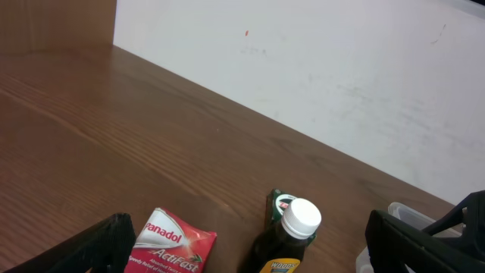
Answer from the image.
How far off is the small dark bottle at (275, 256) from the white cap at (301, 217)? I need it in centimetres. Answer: Approximately 5cm
